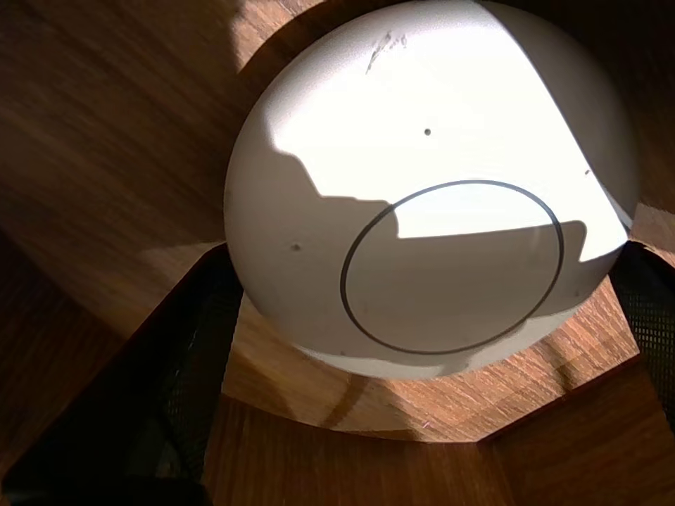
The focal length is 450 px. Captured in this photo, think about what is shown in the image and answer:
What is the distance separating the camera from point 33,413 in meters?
0.125

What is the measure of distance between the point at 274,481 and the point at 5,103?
153mm

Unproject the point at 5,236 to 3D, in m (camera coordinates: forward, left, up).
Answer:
(0.136, 0.094, 0.005)

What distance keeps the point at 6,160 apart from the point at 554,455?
0.236 meters

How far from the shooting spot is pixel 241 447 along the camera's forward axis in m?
0.181

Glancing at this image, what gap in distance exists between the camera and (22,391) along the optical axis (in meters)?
0.125

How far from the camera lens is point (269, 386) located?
0.190 meters

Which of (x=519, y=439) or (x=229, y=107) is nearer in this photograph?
(x=229, y=107)

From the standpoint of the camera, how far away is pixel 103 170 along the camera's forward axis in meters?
0.127

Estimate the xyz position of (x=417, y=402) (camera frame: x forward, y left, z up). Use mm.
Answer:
(205, -37, -68)

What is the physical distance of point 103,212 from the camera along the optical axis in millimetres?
135

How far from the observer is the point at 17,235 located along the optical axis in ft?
0.448

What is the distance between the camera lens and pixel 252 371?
184 millimetres

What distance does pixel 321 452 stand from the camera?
20.2 cm

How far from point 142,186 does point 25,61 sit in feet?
0.123

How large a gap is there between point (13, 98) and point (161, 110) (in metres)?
0.034

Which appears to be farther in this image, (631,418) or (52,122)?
(631,418)

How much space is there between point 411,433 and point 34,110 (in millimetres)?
196

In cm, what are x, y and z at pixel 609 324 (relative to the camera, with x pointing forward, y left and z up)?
(18.0, -11.4, -3.0)

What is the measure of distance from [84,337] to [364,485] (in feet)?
0.426

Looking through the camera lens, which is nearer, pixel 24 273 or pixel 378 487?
pixel 24 273
